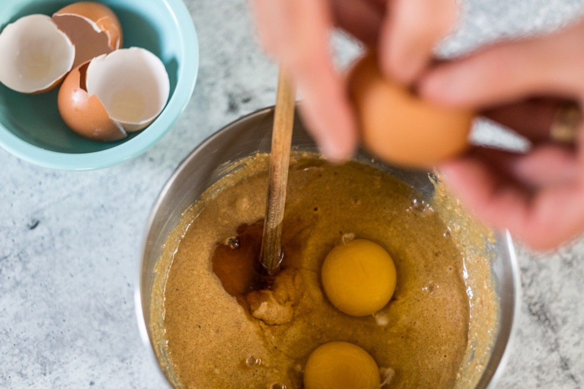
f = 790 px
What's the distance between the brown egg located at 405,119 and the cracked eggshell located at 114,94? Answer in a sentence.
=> It comes to 8.4 inches.
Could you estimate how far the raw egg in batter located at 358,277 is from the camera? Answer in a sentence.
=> Its depth is about 16.1 inches.
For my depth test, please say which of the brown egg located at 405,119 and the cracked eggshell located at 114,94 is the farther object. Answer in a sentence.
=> It would be the cracked eggshell.
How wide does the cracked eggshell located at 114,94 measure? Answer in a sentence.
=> I'd say 1.8 inches.
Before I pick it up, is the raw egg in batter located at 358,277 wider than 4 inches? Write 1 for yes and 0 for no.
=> 0
